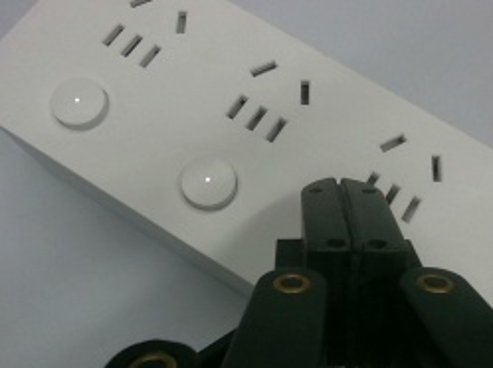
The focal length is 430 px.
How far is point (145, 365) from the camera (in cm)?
6.2
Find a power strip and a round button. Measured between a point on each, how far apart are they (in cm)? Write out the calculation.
Power strip: at (161, 95), depth: about 11.7 cm
Round button: at (80, 97), depth: about 11.4 cm
Offset across the image: about 2.1 cm
Depth offset = 11.7 - 11.4 = 0.3 cm
Distance = sqrt(offset across the image^2 + depth offset^2) = sqrt(2.1^2 + 0.3^2) = 2.1 cm
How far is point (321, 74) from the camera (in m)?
0.123
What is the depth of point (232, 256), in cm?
10.7
